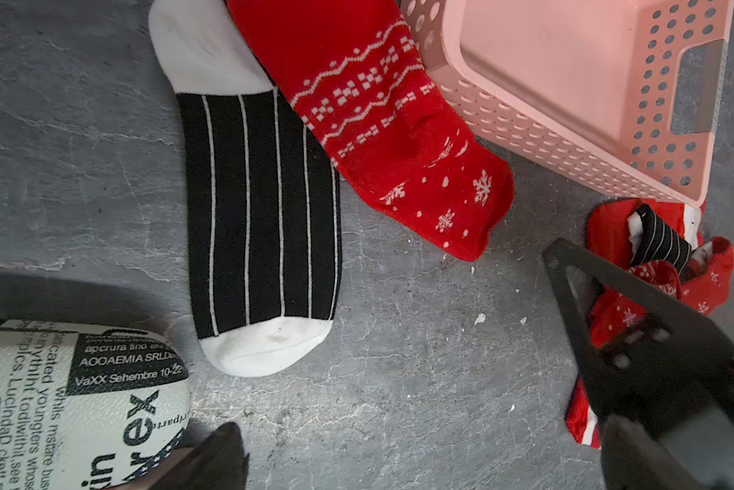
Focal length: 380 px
Sideways and up-down adjustment to point the claw at the red snowflake sock at pixel (313, 8) (centimetres)? Round it. -> 6 cm to the left; 9 cm up
How far left/right must the TCP travel to sit in line with the pink basket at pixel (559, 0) (centimetres)? Round it. -> 12 cm to the right
how far away is the pink basket from the camera in this shot
Report lengths in centimetres. Round it. -> 33 cm
How far should I advance the hand so its fingertips are level with the red snowflake sock at pixel (313, 8) (centimetres)? Round it. -> 16 cm
